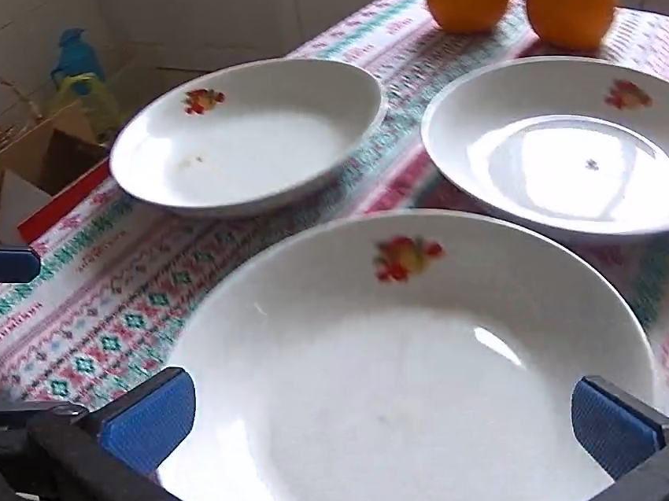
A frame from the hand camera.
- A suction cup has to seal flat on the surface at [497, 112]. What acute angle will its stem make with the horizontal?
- Approximately 52 deg.
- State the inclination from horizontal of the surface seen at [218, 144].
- Approximately 4 deg.
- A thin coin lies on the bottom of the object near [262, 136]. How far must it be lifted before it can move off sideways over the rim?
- Approximately 2.8cm.
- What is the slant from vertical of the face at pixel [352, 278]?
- Approximately 49 deg.
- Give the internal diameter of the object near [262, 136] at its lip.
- Approximately 16.9cm.
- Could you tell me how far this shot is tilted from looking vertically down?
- Approximately 49 deg.
